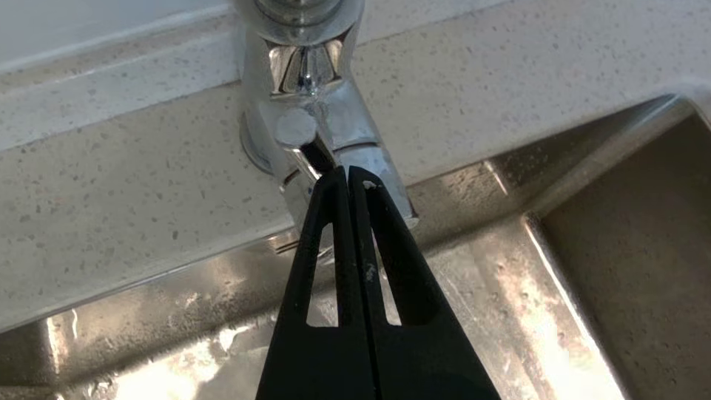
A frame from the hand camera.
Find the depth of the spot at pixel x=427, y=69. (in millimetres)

about 269 mm

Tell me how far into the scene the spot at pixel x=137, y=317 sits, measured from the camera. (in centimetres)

about 26.5 cm

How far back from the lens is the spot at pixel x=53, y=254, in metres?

about 0.210 m

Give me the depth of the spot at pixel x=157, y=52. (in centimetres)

about 21.7 cm

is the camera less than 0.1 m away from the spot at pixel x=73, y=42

nope

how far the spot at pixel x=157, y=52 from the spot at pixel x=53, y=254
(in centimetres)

about 10.6 cm

